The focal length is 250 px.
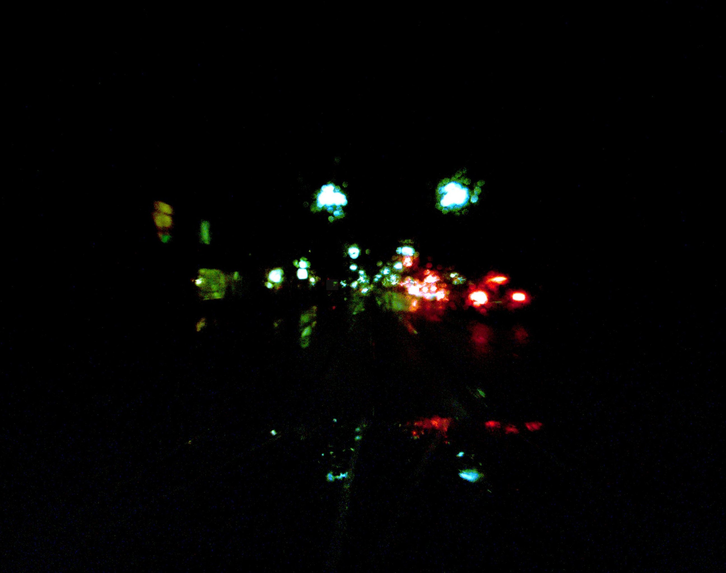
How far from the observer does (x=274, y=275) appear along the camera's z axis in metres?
33.3

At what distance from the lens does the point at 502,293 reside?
10405mm

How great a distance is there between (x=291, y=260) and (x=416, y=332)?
1423 inches

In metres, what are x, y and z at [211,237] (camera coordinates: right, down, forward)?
(-12.31, -4.13, 20.49)

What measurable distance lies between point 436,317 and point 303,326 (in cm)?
662

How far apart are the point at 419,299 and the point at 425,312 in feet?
47.8

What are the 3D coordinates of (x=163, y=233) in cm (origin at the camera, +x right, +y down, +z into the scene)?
(-1252, -350, 1593)

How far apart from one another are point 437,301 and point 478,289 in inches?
573

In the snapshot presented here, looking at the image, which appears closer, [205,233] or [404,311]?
[404,311]

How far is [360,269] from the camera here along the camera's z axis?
5883 cm

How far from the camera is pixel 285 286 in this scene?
38666mm

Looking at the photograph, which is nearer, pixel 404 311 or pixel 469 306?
pixel 469 306

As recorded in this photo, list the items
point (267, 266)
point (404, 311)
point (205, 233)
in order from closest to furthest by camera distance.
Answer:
point (404, 311), point (205, 233), point (267, 266)

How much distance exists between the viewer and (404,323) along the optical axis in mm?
11336

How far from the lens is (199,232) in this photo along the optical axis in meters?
18.9

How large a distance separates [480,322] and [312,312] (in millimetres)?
11225

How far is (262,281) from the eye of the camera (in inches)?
1168

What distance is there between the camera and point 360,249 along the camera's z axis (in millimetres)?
49346

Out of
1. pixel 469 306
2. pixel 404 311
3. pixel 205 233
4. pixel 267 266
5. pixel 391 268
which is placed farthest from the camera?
pixel 391 268

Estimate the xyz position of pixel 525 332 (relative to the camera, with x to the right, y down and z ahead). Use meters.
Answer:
(6.49, 1.73, 10.26)

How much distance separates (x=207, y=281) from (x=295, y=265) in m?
24.4

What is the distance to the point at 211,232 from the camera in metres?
23.0
